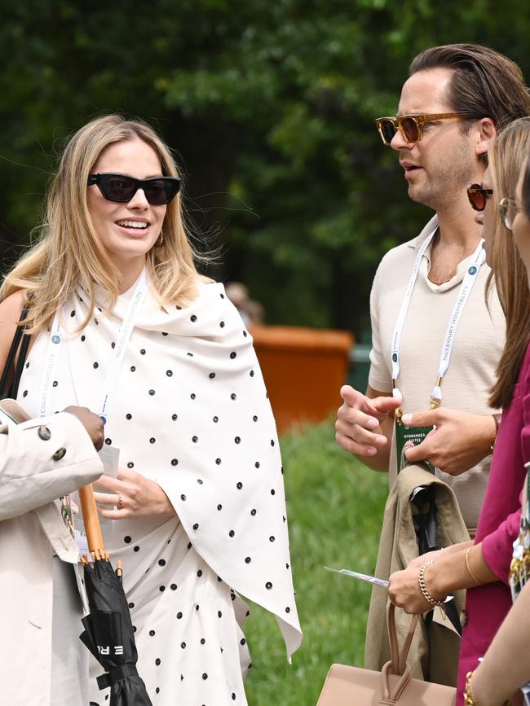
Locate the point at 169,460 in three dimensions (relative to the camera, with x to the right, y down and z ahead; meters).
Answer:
(-0.31, 0.35, 7.60)

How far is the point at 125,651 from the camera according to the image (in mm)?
6117

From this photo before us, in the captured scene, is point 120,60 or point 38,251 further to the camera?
point 120,60

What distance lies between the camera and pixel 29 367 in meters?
7.53

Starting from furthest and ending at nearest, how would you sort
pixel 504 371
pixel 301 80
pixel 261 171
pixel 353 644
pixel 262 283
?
pixel 262 283, pixel 261 171, pixel 301 80, pixel 353 644, pixel 504 371

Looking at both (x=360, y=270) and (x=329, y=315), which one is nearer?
(x=360, y=270)

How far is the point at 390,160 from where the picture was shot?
2850cm

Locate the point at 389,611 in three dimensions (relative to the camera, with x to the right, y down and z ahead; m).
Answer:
(0.32, 0.66, 6.05)

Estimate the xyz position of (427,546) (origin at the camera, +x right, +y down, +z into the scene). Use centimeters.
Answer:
(46, 55, 673)

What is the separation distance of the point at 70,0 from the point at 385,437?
63.3 ft

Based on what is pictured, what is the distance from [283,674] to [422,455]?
16.9 ft

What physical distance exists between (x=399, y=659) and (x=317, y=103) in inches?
965

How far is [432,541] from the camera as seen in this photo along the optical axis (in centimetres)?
673

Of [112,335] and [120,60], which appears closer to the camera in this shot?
[112,335]

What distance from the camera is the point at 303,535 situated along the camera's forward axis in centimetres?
1545

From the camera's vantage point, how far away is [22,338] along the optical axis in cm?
758

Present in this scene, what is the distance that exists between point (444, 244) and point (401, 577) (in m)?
2.13

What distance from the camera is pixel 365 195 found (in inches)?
1142

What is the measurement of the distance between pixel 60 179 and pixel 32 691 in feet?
8.14

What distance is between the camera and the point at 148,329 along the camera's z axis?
7.68 metres

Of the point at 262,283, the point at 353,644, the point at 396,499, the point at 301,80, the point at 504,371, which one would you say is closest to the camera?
the point at 504,371

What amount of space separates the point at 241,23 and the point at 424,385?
19.2 m

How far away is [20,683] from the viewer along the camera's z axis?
19.7 ft
